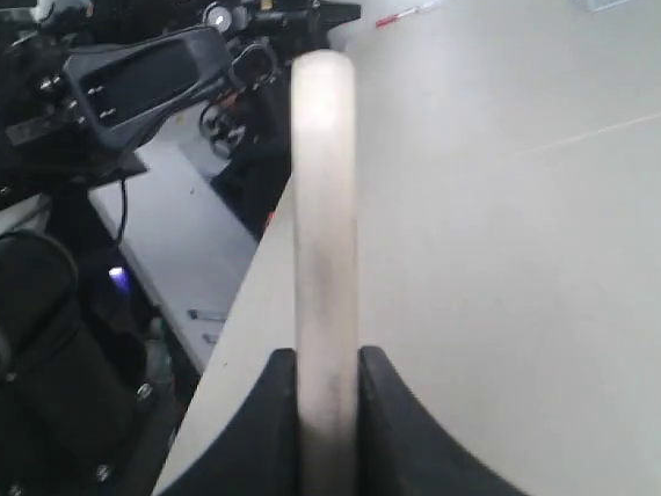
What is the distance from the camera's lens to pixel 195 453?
42.0cm

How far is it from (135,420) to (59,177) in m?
0.203

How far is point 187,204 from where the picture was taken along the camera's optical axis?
1.300m

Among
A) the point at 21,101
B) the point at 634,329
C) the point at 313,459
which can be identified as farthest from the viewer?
the point at 634,329

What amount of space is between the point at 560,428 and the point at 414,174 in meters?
0.432

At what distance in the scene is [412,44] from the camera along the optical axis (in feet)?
4.636

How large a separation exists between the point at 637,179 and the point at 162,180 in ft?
3.273

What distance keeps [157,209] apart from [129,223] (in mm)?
78

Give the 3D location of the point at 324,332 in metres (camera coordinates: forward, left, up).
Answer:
(0.090, 0.001, -0.013)

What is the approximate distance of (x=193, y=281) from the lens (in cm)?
138.0

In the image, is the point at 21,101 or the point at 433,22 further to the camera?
the point at 433,22

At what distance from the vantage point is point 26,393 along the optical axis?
14.32 inches

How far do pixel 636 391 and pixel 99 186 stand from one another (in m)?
1.191

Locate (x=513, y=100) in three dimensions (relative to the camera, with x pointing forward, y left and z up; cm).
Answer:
(82.0, -26.0, 21.1)

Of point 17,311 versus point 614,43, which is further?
point 614,43

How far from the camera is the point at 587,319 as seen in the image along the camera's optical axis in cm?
40.0

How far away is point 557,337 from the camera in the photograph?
1.296 feet

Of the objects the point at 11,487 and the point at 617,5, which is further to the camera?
the point at 617,5

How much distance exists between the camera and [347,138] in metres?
0.086

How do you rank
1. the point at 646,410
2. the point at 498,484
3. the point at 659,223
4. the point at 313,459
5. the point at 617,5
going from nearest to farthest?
the point at 498,484
the point at 313,459
the point at 646,410
the point at 659,223
the point at 617,5

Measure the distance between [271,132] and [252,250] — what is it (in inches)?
15.37

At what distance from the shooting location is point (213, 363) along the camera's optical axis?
0.512 meters

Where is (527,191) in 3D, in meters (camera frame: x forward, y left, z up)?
(0.581, -0.198, 0.057)
